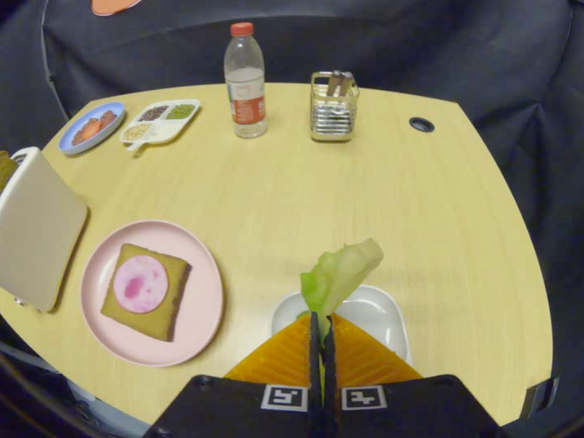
Q1. How far off is point (247, 15) from whoever took this picture? No need to be exact.
A1. 19 inches.

Q2. Which one is more in the foreground, the pink plate at (202, 312) or point (392, 96)?
A2. The pink plate at (202, 312).

Q3. Please report the distance between the lens and point (349, 167). No need to be exact.
A3. 16 inches.

Q4. Point (384, 24) vs the white tray at (385, 312): how much deeper into the scene is the first? No need to be exact.
A4. 9 inches.

Q5. What's the camera depth reading for point (304, 69)? No need to be exact.
A5. 25 inches.

Q6. If I'm looking through this camera, how far away is point (445, 216)? No need to be exact.
A6. 13 inches.

